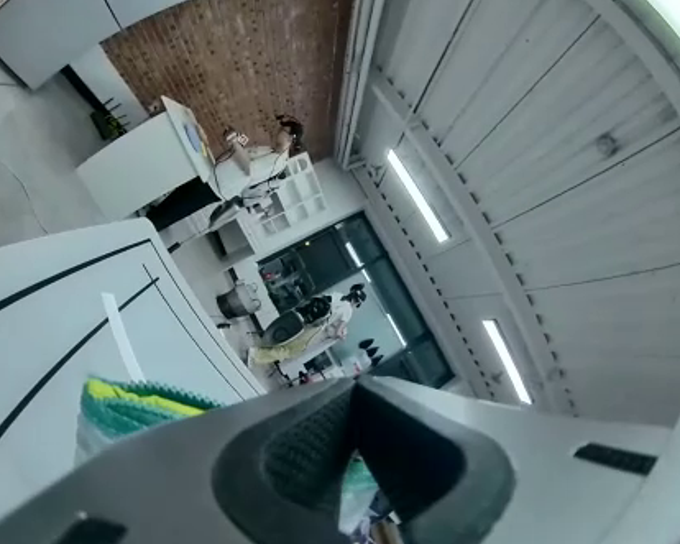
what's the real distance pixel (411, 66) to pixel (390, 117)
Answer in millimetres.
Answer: 802
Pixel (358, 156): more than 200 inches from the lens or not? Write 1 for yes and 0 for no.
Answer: 0
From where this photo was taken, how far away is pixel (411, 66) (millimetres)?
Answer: 1977
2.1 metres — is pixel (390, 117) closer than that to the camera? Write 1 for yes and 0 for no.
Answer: 0
